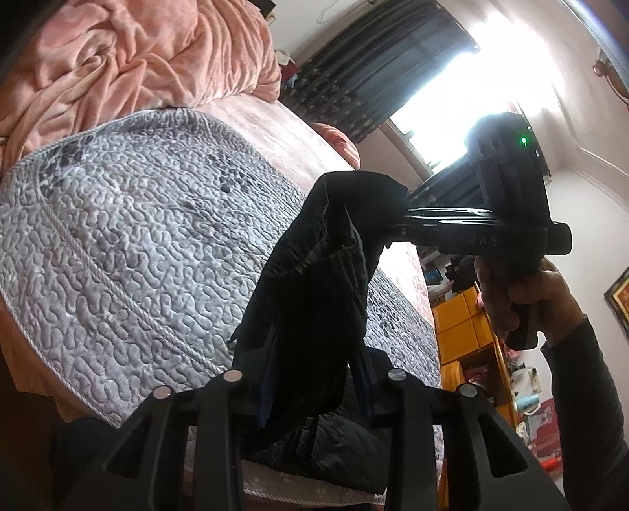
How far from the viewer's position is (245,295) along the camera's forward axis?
0.407m

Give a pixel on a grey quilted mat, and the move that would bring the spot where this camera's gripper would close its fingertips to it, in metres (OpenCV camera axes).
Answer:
(130, 244), offset (-0.280, -0.069, 0.158)

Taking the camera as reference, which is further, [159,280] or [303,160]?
[303,160]

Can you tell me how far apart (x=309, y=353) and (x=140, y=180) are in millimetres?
446

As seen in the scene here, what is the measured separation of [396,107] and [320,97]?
38.46 inches

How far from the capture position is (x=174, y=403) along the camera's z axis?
0.061m

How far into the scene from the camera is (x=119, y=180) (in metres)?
0.308

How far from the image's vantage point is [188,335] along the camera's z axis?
0.982 feet

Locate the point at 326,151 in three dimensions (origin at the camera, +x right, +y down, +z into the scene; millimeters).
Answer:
(74, -681, 1308)

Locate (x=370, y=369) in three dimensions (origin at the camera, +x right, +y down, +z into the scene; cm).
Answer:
(2.2, 3.9, 8.4)

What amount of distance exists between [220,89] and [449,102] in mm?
3138

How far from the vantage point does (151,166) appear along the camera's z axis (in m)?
0.374

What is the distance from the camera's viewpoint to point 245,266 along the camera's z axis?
0.443m

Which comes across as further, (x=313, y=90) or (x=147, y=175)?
(x=313, y=90)

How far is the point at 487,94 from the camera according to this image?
6.594 ft

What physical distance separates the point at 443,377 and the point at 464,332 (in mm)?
505

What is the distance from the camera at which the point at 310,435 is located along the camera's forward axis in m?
0.300

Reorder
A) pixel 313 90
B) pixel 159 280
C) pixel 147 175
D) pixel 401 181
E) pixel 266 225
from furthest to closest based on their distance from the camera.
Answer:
pixel 401 181 → pixel 313 90 → pixel 266 225 → pixel 147 175 → pixel 159 280
